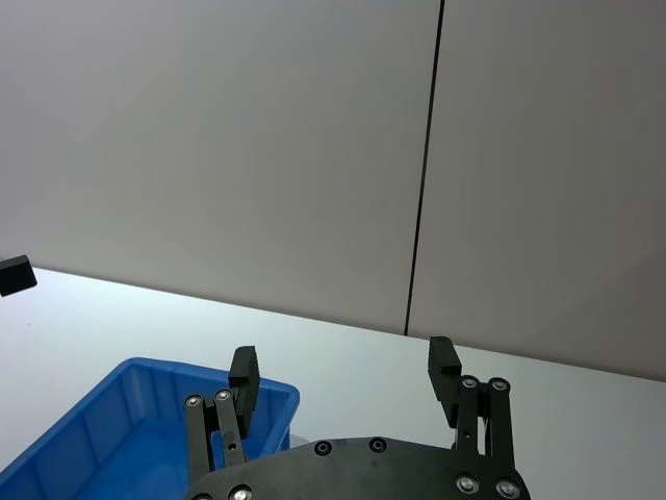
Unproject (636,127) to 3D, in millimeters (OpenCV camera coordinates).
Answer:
(306, -123, 406)

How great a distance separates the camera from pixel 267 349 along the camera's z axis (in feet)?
1.74

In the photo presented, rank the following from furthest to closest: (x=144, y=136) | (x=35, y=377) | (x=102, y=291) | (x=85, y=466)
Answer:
(x=102, y=291) > (x=144, y=136) > (x=35, y=377) > (x=85, y=466)

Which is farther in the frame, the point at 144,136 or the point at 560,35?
the point at 144,136

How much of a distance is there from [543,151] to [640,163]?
92mm

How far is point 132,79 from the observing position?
1.806ft

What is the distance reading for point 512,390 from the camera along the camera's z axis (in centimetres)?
46.9

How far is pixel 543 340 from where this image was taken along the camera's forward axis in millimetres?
517

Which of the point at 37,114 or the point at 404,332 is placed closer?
the point at 404,332

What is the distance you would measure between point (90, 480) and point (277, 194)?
1.210 ft

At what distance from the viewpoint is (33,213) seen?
0.69 m

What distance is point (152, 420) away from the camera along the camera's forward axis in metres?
0.41

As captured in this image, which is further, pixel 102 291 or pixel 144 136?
pixel 102 291

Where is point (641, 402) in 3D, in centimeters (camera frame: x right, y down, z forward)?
(34.6, 16.9, 45.2)

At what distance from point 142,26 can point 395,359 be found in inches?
20.99

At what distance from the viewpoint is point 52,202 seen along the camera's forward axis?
66.5cm

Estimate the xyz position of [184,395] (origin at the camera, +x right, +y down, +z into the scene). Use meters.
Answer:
(-0.139, 0.138, 0.388)

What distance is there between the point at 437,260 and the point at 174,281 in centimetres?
41.1

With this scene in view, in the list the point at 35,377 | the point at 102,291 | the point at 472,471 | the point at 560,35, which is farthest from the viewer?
the point at 102,291

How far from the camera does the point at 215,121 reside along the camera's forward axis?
545 mm

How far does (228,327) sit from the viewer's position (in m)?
0.57

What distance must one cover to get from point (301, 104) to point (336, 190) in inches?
4.47

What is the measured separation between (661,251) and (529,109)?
21.0cm
